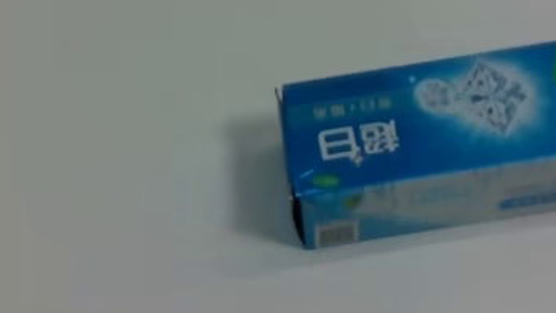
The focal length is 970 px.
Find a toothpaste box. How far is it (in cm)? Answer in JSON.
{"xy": [531, 146], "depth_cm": 36.9}
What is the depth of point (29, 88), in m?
0.461
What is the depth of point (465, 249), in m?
0.391
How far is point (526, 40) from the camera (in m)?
0.461
